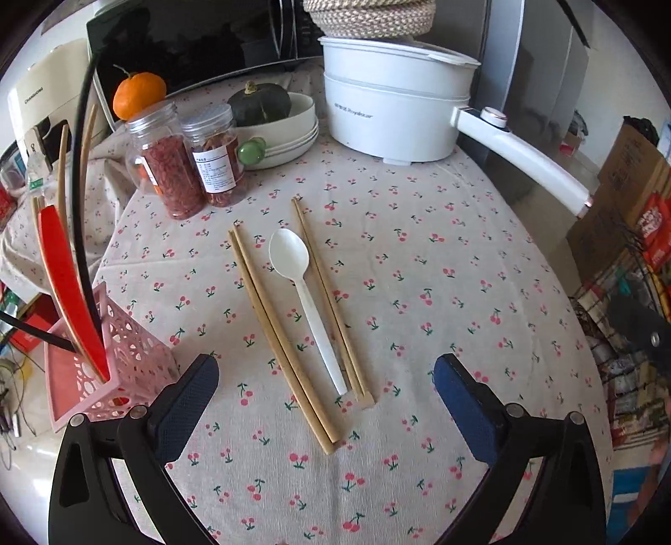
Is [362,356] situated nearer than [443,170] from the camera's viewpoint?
Yes

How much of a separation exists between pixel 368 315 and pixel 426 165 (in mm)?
269

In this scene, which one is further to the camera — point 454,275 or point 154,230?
point 154,230

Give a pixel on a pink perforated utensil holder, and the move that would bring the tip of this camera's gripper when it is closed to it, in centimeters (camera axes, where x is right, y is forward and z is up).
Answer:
(125, 369), offset (-11.0, -2.9, -1.2)

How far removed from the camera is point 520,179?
0.644m

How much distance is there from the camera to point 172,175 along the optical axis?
0.236 m

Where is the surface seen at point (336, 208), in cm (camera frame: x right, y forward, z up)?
(1.0, 28.9, 8.6)

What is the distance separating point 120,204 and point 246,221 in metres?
0.348

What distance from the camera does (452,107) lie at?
0.248 meters

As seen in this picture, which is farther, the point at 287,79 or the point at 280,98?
the point at 287,79

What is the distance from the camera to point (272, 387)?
185mm

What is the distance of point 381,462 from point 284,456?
0.070 meters

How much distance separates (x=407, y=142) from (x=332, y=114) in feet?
0.391

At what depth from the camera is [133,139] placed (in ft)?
0.610

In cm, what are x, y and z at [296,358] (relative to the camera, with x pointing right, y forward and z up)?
(-2.4, 19.4, -5.9)

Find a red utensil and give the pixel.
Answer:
[67, 289]

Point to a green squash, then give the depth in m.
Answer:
(257,105), 0.273 m

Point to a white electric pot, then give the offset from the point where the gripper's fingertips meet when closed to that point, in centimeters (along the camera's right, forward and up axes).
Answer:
(389, 112), offset (7.8, 13.5, 24.8)

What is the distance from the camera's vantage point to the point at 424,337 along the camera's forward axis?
20.4 cm

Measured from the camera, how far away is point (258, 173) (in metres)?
0.332

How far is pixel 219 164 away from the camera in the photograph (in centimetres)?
24.6

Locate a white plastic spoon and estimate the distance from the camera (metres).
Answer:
[302, 289], 0.222 metres
